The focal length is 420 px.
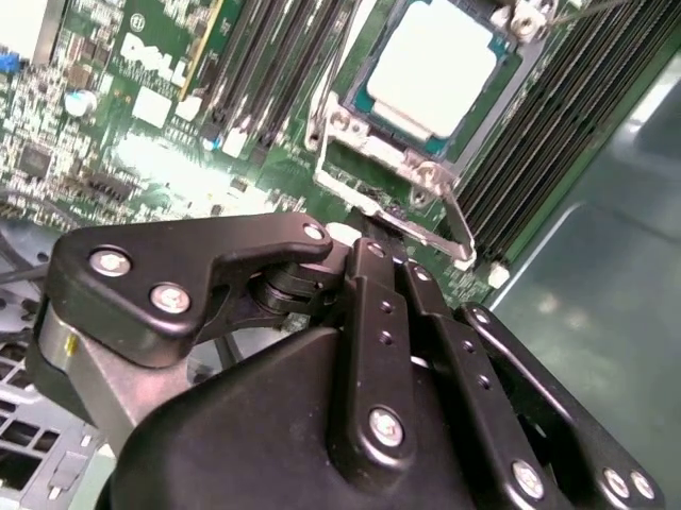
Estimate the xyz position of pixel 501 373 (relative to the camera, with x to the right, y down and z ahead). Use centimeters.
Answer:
(4.1, 3.1, 10.7)

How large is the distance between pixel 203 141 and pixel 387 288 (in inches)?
4.76

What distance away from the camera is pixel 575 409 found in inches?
3.78

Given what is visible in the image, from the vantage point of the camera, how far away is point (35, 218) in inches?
7.55

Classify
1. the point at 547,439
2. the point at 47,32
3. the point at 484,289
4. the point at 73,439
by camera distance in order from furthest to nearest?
the point at 484,289 → the point at 73,439 → the point at 47,32 → the point at 547,439

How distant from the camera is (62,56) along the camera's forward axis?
166mm

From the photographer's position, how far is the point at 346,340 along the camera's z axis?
0.08 m

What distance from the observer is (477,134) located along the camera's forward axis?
18.8 cm

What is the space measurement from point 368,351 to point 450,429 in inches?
0.85

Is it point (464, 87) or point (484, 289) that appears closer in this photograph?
point (464, 87)

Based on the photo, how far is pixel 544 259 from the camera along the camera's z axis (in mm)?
203

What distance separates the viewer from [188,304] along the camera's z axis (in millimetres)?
72

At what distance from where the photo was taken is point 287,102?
0.18 m

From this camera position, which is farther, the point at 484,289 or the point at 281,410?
the point at 484,289

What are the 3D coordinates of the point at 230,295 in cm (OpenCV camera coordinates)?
(-2.5, 1.0, 9.9)

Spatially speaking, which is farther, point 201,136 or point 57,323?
point 201,136

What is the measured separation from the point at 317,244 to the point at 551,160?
0.14 m

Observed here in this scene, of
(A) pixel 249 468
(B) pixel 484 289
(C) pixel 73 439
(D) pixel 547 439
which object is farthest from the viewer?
(B) pixel 484 289

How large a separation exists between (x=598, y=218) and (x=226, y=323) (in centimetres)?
16.7

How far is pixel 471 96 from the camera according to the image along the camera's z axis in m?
0.17

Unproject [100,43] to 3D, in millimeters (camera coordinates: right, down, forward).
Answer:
(-94, -83, 165)

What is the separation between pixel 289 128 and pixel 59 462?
170 mm

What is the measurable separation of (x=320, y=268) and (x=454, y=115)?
0.348 feet
